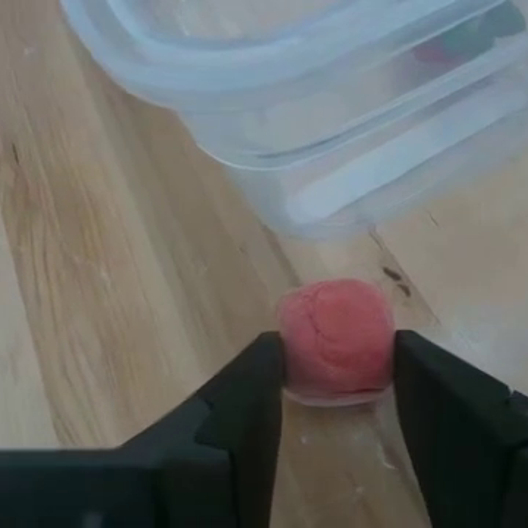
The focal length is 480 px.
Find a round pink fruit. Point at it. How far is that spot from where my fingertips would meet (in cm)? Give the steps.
Where the fingertips would meet: pixel (339, 348), depth: about 10.9 cm
Round pink fruit: pixel (335, 330), depth: about 11.0 cm
Ahead = object depth - fingertip depth = 11.0 - 10.9 = 0.1 cm
Right of the fingertips: about -0.1 cm
Down from the fingertips: about -0.4 cm
Total distance = sqrt(ahead^2 + right^2 + down^2) = sqrt(0.1^2 + (-0.1)^2 + (-0.4)^2) = 0.4 cm
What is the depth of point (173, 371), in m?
0.131
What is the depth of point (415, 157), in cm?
14.4
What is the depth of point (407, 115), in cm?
14.9
